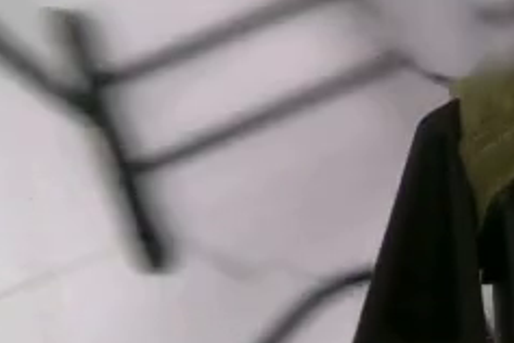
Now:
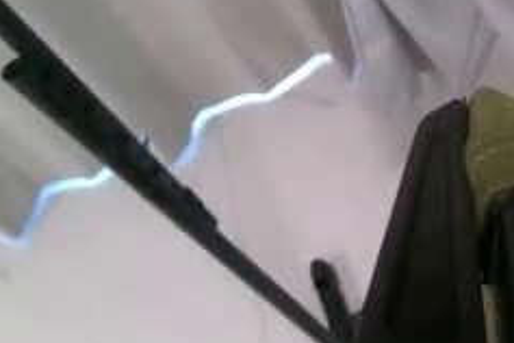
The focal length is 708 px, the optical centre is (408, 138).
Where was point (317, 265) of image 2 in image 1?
[64, 17]
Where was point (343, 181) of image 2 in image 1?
out of view
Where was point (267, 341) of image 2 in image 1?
out of view
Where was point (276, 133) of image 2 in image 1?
out of view
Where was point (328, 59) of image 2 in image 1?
out of view
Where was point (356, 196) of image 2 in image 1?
out of view
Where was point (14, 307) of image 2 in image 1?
out of view
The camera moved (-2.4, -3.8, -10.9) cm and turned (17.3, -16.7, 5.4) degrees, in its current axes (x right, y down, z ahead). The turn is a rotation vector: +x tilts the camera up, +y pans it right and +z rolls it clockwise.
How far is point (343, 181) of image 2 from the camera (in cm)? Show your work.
Same point in image 1: out of view, so can't triangulate
Estimated depth: about 132.2 cm
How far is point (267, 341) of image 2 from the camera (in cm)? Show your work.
Same point in image 1: out of view, so can't triangulate
Estimated depth: about 117.4 cm
